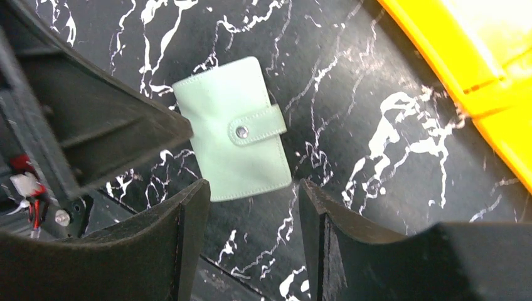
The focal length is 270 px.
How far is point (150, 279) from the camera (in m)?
0.069
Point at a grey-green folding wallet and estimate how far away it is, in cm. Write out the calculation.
Location: (237, 122)
Edges: (216, 67), (258, 193)
Size in pixels = √((258 − 216)² + (193 − 67)²) = 133 px
Physical size ≈ 10.4 cm
Distance from the camera = focal length × physical size ÷ size in pixels = 270 × 10.4 ÷ 133 = 21.1 cm
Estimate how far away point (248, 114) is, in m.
0.209
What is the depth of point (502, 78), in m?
0.139
